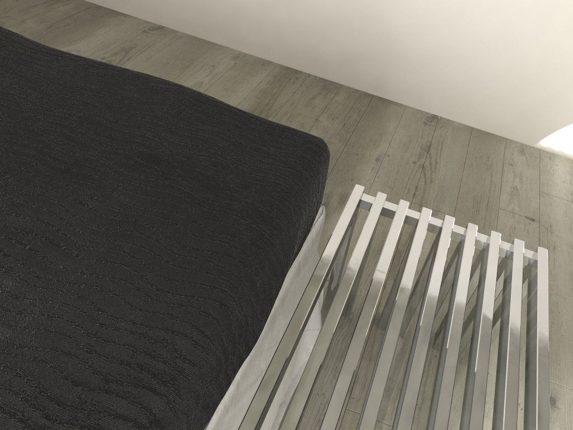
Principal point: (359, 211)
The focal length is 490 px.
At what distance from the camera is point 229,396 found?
96 cm

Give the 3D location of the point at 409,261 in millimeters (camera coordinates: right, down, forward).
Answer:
(128, 129, 1266)

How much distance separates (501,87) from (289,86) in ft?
3.94

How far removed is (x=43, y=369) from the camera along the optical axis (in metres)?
0.68

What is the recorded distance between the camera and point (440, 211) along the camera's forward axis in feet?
7.55

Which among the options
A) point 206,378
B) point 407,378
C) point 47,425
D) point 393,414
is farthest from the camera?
point 393,414

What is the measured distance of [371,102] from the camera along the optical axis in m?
2.89

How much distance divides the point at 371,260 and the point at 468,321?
0.51 metres

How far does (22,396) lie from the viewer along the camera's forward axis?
0.64m

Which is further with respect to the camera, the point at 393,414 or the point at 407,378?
the point at 393,414

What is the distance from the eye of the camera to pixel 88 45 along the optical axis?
2739 mm

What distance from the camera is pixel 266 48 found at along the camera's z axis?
297cm

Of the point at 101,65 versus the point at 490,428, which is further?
the point at 490,428

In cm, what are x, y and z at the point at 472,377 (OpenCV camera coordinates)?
(25, 36, 107)

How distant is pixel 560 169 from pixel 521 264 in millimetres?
1635

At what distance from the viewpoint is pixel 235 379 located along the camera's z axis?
38.6 inches

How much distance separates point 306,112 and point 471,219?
107 centimetres

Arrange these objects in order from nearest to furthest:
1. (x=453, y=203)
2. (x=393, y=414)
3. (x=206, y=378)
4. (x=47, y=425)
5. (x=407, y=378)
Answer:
(x=47, y=425) < (x=206, y=378) < (x=407, y=378) < (x=393, y=414) < (x=453, y=203)

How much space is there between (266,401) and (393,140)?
190cm

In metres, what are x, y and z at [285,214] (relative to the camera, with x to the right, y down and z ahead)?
(-0.15, 0.01, 1.00)

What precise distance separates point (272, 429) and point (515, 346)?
732mm

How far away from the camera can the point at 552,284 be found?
2.10m

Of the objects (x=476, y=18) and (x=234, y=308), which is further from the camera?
(x=476, y=18)
